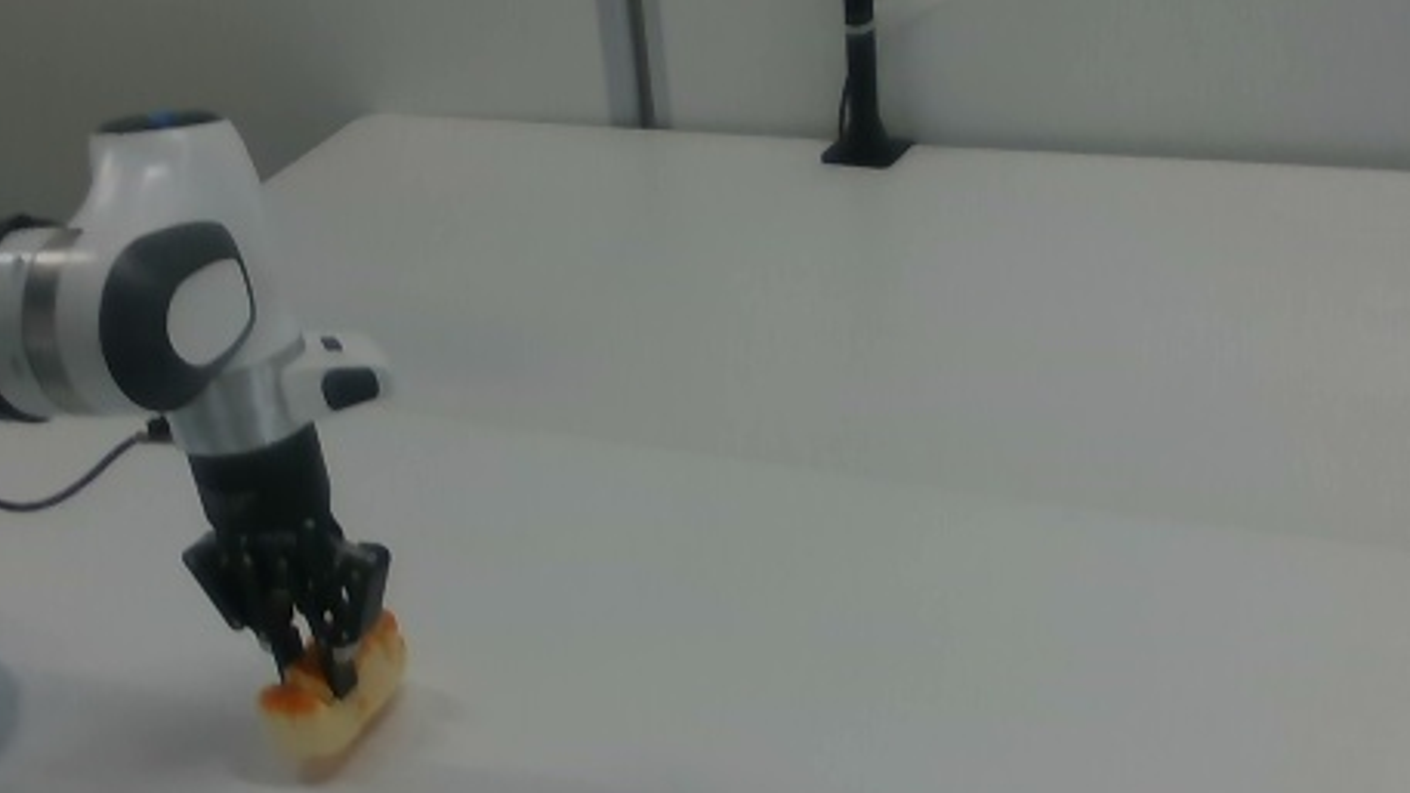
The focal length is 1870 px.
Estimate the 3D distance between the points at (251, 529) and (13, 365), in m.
0.183
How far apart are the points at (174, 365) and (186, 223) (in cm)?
8.0
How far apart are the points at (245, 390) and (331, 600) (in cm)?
15.5
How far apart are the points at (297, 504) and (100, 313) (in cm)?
19.9
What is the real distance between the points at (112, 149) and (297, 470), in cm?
20.6
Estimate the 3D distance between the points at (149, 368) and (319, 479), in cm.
17.8
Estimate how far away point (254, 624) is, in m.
1.137
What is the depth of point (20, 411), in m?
0.960
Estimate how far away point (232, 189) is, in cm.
98.5
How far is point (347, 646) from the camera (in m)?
1.127
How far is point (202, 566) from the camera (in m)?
1.131
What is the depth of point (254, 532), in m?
1.064
